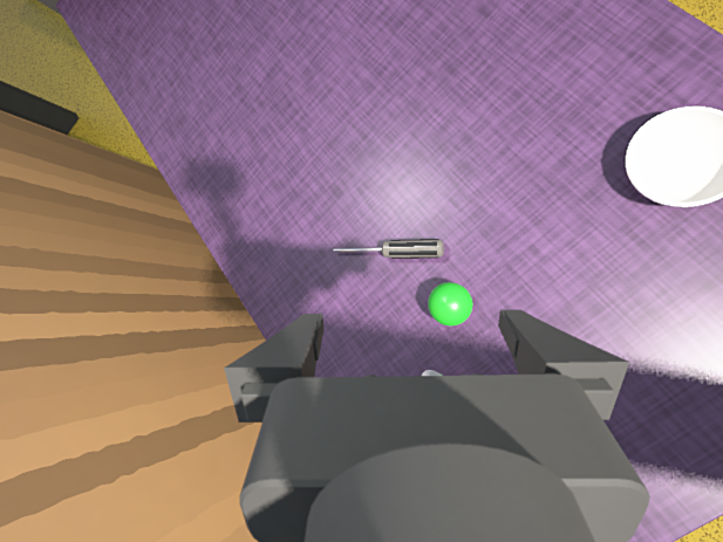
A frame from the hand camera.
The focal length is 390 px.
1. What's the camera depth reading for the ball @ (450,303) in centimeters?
39.2 cm.
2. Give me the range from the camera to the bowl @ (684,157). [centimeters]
36.1 cm.
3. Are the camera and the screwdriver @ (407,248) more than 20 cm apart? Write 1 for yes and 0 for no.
1
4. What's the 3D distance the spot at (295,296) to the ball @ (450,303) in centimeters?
21.5 cm.
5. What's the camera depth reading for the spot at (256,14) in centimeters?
58.6 cm.
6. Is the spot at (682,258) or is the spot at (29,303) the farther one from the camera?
The spot at (29,303).
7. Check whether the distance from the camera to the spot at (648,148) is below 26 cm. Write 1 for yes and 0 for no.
0
